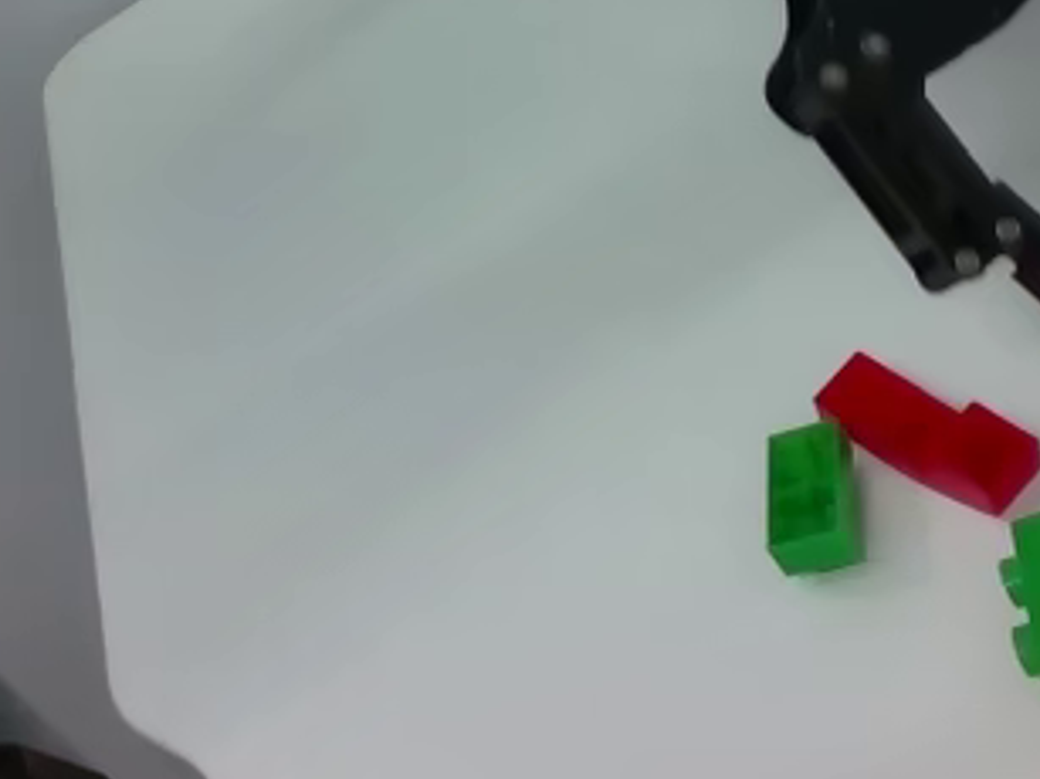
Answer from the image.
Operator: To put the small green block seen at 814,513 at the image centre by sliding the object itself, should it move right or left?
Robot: left
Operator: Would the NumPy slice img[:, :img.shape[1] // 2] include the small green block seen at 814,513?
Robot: no
